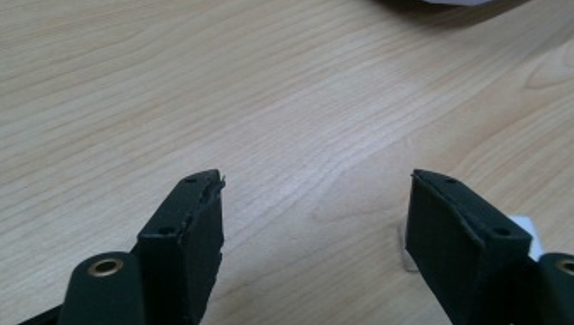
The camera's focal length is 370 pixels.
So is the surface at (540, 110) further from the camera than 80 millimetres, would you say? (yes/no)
Yes
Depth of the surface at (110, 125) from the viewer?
152 millimetres
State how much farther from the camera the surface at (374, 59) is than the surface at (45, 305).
74 millimetres
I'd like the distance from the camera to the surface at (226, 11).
200 millimetres
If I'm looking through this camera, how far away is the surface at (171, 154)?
146 millimetres
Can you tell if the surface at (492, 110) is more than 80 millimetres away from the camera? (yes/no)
Yes
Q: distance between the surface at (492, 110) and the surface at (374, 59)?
59 millimetres
